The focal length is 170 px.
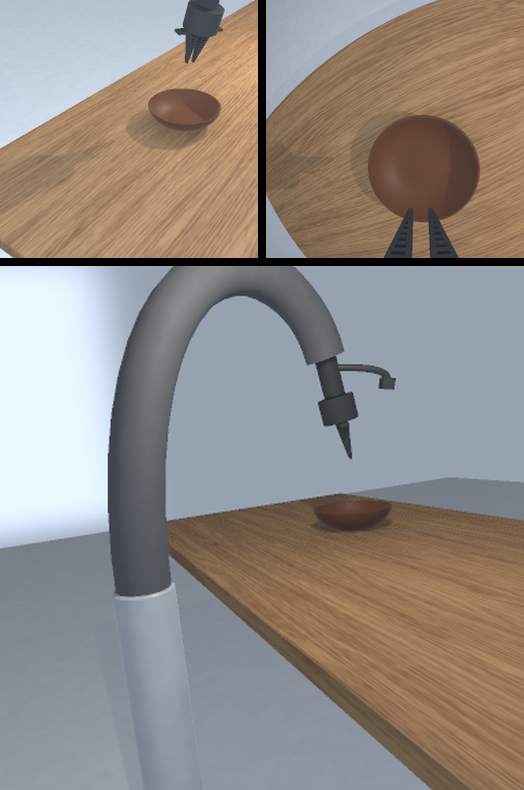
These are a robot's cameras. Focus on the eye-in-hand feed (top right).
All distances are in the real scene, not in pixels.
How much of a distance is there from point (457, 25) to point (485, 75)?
0.343 ft

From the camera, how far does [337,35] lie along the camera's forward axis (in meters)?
1.047

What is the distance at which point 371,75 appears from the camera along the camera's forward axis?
29.5 cm

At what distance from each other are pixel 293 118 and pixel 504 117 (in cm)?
42.5

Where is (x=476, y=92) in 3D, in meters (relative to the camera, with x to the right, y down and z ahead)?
(0.130, -0.063, 0.253)

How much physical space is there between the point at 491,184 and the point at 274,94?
1.619 m

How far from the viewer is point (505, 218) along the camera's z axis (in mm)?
248

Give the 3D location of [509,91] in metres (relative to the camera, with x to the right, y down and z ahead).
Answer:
(0.189, -0.069, 0.238)

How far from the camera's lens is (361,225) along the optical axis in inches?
12.72

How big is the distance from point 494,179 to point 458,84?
6.96 inches

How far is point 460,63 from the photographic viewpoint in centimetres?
25.7

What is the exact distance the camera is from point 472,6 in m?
0.242

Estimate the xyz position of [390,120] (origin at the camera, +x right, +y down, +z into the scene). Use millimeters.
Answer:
(-8, -14, 291)

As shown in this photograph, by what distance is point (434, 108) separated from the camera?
0.892 feet

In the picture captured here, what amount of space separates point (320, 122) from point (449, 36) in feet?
0.948

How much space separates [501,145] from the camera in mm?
247

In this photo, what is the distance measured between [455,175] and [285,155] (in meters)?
0.386

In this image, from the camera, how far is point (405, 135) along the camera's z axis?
273 millimetres
